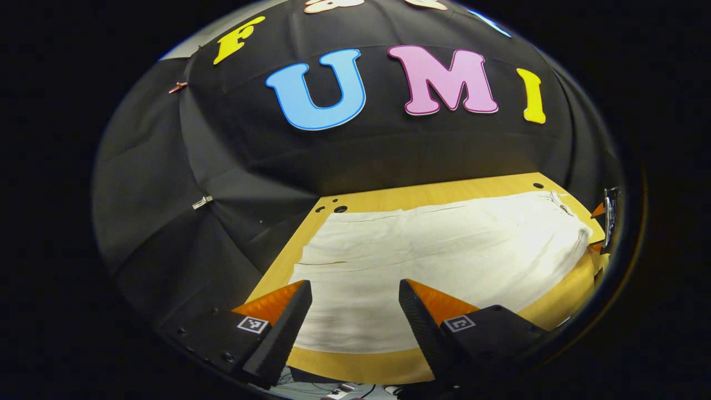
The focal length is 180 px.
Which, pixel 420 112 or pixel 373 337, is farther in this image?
pixel 420 112

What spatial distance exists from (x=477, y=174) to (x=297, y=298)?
0.717 metres

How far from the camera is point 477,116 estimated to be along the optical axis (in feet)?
1.345

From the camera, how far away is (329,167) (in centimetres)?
65.5

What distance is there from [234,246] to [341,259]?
0.585 m

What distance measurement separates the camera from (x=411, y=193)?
667 mm

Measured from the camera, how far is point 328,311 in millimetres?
300

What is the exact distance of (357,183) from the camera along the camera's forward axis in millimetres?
697

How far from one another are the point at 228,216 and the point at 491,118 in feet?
3.738

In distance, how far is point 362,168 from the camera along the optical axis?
0.640 m

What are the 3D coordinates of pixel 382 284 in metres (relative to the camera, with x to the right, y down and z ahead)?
(0.059, 0.193, 0.338)

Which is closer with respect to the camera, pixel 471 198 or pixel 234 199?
pixel 471 198

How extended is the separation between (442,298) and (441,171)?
589 millimetres

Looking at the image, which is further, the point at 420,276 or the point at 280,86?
the point at 280,86

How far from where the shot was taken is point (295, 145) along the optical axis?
59.5 cm

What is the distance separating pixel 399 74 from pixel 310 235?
656mm

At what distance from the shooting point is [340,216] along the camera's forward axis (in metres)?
0.640

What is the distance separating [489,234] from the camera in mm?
356

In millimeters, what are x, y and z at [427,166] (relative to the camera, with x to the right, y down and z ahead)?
(260, -152, 587)

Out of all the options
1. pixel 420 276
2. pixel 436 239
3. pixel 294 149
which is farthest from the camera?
pixel 294 149

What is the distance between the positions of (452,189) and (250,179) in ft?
2.813

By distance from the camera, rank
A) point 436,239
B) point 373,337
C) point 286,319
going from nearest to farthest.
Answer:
point 286,319 < point 373,337 < point 436,239

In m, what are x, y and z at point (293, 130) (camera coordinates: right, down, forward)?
(-0.218, -0.295, 0.552)
